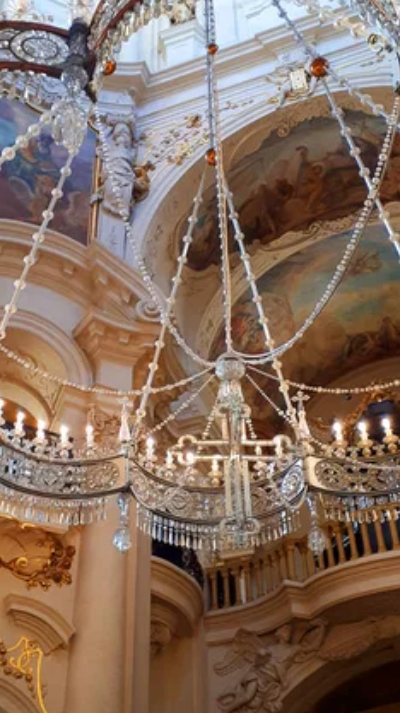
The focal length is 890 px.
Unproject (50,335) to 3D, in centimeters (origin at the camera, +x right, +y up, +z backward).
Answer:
(-149, 20, -892)

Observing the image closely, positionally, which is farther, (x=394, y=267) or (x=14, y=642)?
(x=394, y=267)

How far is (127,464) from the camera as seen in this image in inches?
203

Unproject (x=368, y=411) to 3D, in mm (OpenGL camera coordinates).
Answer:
(2241, -729, -11839)

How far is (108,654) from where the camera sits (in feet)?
22.7

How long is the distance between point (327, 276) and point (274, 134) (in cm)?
235

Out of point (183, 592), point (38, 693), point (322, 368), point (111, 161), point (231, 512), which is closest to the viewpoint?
point (231, 512)

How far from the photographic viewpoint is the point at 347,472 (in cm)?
530

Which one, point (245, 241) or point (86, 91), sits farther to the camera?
point (245, 241)

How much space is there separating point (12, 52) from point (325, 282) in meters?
7.95

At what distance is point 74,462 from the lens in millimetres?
5164

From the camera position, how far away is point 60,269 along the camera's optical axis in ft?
30.3

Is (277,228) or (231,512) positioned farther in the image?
(277,228)

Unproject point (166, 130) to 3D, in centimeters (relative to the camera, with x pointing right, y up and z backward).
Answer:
(-42, 283, -1138)

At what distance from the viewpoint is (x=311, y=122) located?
429 inches

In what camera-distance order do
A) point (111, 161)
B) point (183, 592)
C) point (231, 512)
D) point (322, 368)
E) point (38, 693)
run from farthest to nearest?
point (322, 368), point (111, 161), point (183, 592), point (38, 693), point (231, 512)

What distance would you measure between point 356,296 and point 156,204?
370 cm

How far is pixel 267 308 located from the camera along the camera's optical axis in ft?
41.2

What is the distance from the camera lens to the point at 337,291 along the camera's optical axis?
12.7 meters

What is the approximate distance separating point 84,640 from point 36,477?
2.48 metres

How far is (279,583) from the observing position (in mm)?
9382

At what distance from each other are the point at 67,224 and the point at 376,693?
22.2 ft

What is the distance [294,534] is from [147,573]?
9.51 feet
